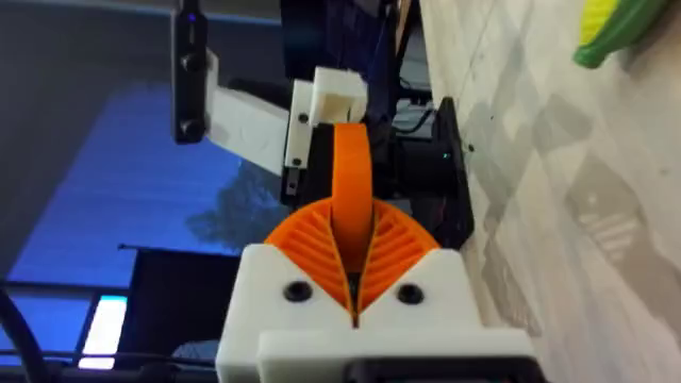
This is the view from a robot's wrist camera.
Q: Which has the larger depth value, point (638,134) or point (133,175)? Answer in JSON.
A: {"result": "point (133,175)"}
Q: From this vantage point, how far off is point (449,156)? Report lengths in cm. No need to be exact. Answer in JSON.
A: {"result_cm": 46}
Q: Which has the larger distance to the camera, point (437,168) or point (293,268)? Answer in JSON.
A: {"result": "point (437,168)"}
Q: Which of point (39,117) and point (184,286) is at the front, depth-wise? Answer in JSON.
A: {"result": "point (184,286)"}
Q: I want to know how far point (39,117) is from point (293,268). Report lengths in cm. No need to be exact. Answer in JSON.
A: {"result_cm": 330}
